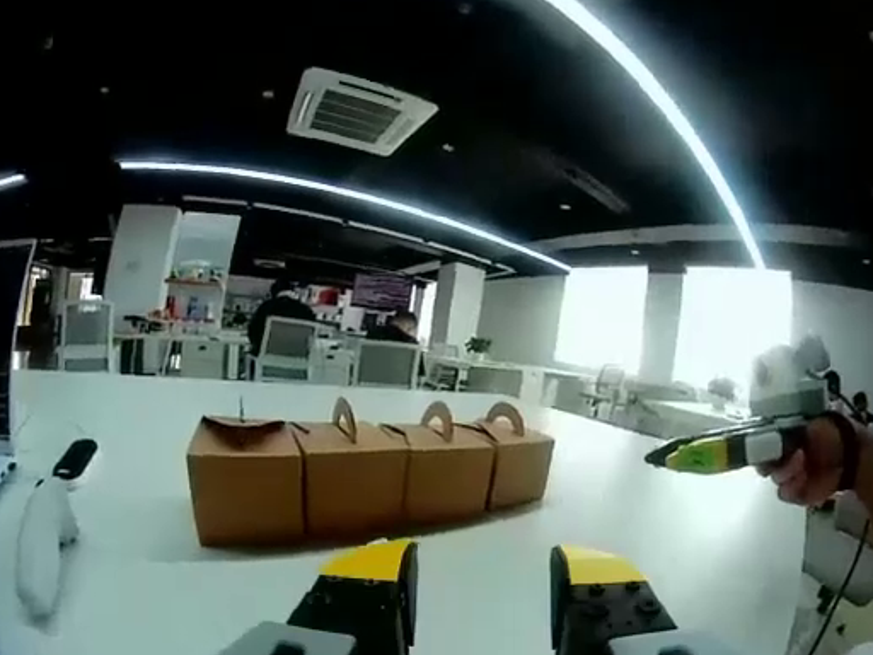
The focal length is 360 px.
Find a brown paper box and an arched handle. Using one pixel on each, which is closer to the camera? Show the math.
Brown paper box: at (450, 468), depth ≈ 34.9 cm
Arched handle: at (439, 411), depth ≈ 39.4 cm
Comparison: 34.9 < 39.4
Answer: brown paper box
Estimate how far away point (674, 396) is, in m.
4.051
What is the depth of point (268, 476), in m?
0.241
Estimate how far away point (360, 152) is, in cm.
273.1
